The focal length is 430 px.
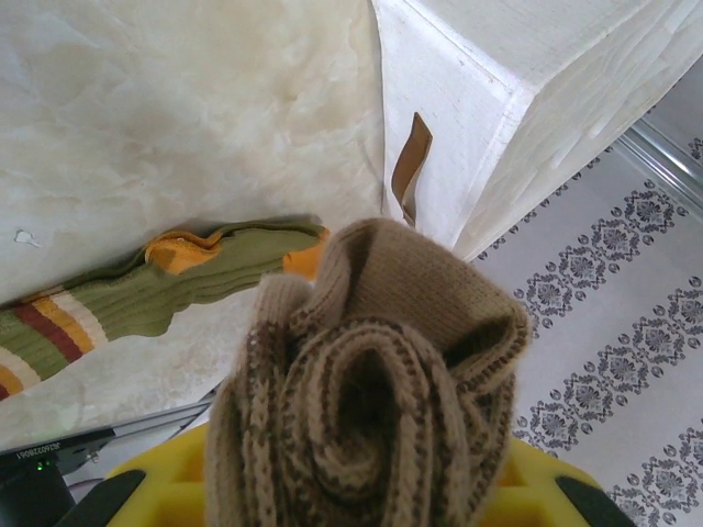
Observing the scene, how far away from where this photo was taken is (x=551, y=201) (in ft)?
2.093

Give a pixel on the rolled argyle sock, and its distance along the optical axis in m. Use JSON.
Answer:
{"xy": [368, 384], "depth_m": 0.066}

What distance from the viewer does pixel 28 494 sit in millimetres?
373

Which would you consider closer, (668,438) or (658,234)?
(668,438)

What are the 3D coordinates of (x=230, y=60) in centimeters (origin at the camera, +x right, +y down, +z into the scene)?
(-5.4, -9.7, 20.2)

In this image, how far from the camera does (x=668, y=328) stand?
1.898ft

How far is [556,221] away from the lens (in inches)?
24.89

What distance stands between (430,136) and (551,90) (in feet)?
0.253

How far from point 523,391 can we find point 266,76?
0.549m

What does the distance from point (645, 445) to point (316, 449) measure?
2.212 feet

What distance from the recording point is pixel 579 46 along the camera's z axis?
6.82 inches

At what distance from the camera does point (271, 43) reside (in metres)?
0.209

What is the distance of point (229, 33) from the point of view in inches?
7.47

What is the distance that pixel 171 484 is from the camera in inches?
2.41

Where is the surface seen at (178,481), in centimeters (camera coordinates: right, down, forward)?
(-2.4, 3.1, 6.3)

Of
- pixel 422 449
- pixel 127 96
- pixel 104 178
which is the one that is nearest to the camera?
pixel 422 449

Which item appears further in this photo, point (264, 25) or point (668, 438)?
point (668, 438)
